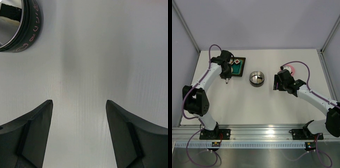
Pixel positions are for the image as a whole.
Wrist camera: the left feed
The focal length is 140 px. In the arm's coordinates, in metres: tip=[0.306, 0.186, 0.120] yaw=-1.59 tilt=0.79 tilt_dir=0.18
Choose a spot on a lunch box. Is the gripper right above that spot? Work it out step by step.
Lunch box: at (2, 24)
Going straight down, the gripper lands at: (91, 89)
Error right in the picture ≈ -0.172 m
Error up in the picture ≈ 0.129 m
Picture right, in the arm's axes = (cos(yaw), sin(yaw)) = (cos(-1.59), sin(-1.59)) = (-0.019, -1.000)
Picture up, in the arm's axes = (-sin(yaw), cos(yaw)) = (1.000, -0.019)
Move = error right × picture right + error up × picture up = -0.172 × (-0.019, -1.000) + 0.129 × (1.000, -0.019) = (0.132, 0.170) m
Target = tip + move = (0.306, 0.186) + (0.132, 0.170) = (0.438, 0.356) m
Distance to move = √(0.132² + 0.170²) = 0.215 m
Lined up (within 0.02 m)? 0.215 ≥ 0.02, so no
